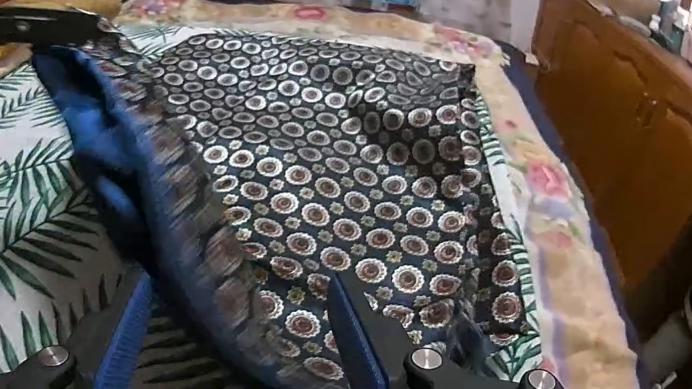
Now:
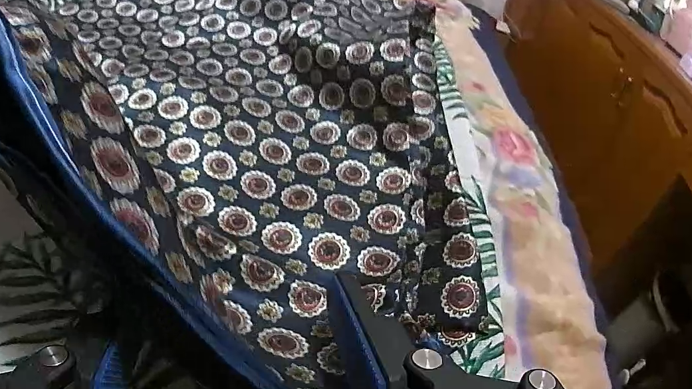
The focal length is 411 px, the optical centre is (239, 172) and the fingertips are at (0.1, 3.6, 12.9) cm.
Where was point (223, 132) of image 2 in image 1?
[315, 187]
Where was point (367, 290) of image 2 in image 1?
[437, 306]
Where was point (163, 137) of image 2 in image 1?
[266, 192]
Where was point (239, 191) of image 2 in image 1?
[333, 235]
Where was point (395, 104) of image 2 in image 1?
[450, 159]
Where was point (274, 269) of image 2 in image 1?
[368, 297]
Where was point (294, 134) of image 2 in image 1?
[370, 187]
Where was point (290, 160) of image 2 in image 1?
[369, 209]
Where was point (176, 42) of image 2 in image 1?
[258, 105]
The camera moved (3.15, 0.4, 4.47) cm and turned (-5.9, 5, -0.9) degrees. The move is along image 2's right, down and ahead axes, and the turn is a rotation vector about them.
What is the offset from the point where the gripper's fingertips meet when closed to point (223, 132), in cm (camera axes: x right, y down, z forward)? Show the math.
In image 1: (315, 187)
Lens distortion: small
Corrected for the turn = (315, 187) rotated by (5.9, -5, 0.9) degrees = (279, 146)
Shift in x = 279 - 223 = 56 px
Pixels from centre = 279 - 239 = 40 px
Depth = (focal length * move right - pixels from centre * move ahead) / shift = (411 * 3.15 - 40 * 4.47) / 56 = (1294.65 - 178.8) / 56 = 1115.85 / 56 = 19.9 cm
Right of the camera = (x - centre x) * depth / focal length = (223 - 239) * 19.9 / 411 = -0.8 cm
Down from the camera = (y - centre y) * depth / focal length = (132 - 172) * 19.9 / 411 = -1.9 cm
From the fingertips = (right, down, depth) - fingertips = (-0.8, -1.9, 19.9) - (0.1, 3.6, 12.9) = (-0.9, -5.5, 7.0) cm
Between the fingers? no
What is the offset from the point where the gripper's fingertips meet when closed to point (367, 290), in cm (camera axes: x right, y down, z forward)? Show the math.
In image 1: (437, 306)
Lens distortion: too large to triangulate
Depth by eye: about 13.6 cm
Right of the camera: about 4.5 cm
Down from the camera: about 4.2 cm
From the fingertips = (right, down, depth) - fingertips = (4.5, 4.2, 13.6) - (0.1, 3.6, 12.9) = (4.4, 0.6, 0.7) cm
Between the fingers? maybe
